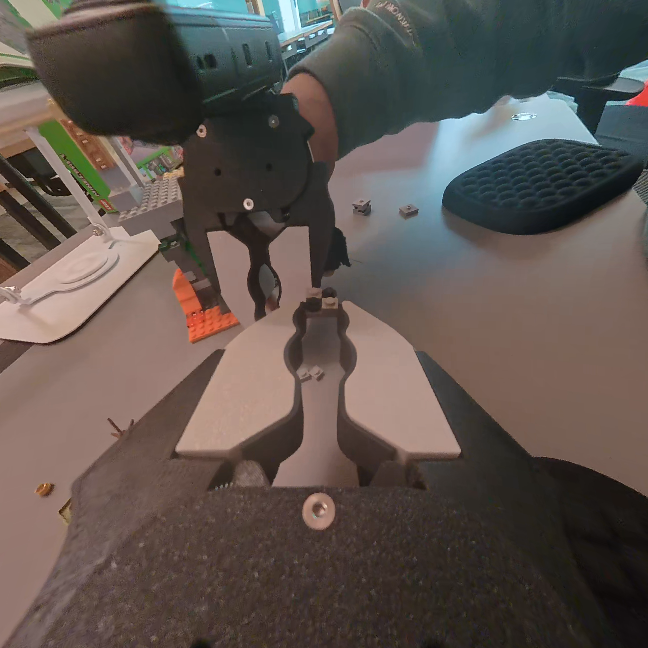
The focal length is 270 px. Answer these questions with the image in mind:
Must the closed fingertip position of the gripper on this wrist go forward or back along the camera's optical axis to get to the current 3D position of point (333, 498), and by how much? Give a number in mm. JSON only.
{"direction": "back", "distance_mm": 93}

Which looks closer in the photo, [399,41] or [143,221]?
[399,41]

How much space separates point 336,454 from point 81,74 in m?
0.181

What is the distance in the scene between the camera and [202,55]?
0.255 feet

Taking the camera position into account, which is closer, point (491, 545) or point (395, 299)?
point (491, 545)

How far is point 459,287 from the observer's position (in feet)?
0.747

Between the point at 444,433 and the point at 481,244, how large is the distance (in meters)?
0.247

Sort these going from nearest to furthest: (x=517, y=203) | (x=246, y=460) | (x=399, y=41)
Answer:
(x=246, y=460), (x=399, y=41), (x=517, y=203)

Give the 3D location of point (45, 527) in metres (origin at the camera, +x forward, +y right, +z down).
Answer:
(0.163, -0.168, 0.122)

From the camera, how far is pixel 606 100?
2.094 feet

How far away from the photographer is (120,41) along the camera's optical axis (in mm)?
64

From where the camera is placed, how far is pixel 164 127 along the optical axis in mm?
78

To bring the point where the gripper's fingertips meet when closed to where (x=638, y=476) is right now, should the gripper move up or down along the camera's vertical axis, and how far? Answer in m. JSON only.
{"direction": "down", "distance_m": 0.081}

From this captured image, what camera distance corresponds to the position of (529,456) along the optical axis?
0.430 feet

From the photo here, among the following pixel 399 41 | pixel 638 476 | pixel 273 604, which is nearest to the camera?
pixel 273 604

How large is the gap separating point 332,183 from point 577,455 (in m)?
0.407

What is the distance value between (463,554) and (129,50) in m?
0.126

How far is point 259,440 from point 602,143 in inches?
52.32

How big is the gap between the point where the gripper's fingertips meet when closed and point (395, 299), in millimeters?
109

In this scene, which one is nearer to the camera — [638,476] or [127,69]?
[127,69]

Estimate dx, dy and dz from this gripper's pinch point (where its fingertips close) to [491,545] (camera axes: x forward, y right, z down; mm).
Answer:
(-98, 29, 46)

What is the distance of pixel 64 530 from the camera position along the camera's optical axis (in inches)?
6.29

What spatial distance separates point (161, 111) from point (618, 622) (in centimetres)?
21.4

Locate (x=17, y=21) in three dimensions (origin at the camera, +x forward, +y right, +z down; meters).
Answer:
(0.266, -0.300, -0.296)

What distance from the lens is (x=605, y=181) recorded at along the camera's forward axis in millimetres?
252

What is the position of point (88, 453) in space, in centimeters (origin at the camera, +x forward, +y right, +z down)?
(19.0, -16.4, 9.1)

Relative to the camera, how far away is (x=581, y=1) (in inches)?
6.97
